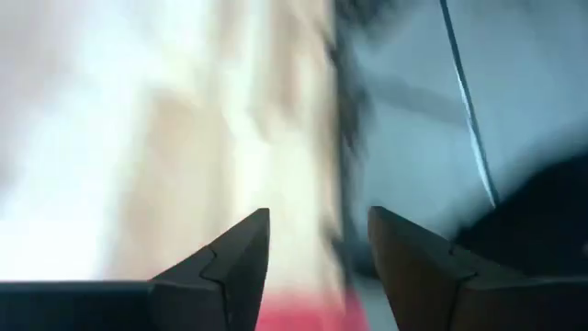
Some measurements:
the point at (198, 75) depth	0.337 metres
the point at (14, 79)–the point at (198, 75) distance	0.161 metres
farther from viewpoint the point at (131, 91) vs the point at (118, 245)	the point at (131, 91)
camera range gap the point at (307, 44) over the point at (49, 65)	0.147 metres
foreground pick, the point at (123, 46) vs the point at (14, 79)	the point at (14, 79)
